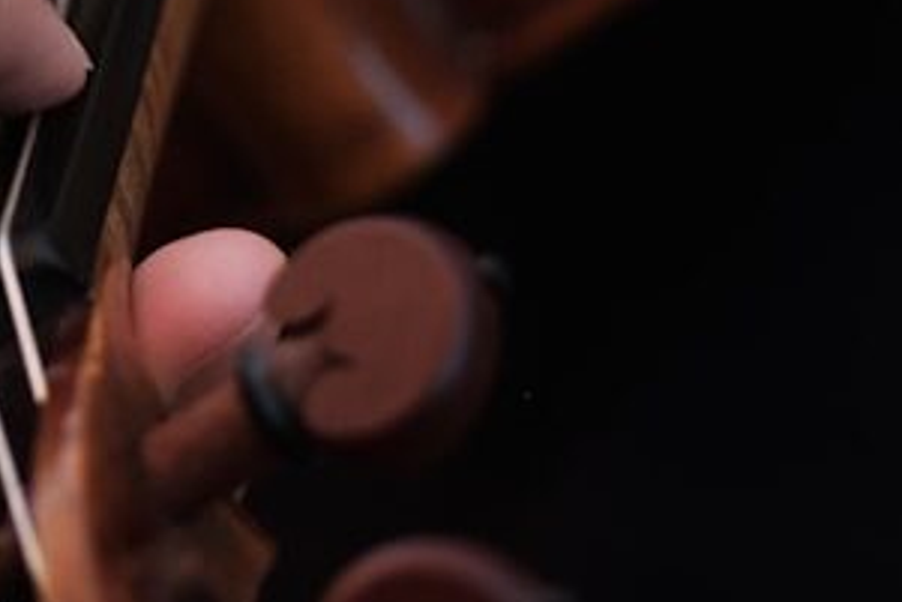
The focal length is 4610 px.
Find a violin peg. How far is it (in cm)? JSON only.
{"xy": [340, 366], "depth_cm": 44.4}
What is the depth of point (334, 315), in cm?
44.5
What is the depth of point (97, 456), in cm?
46.0
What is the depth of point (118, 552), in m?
0.457
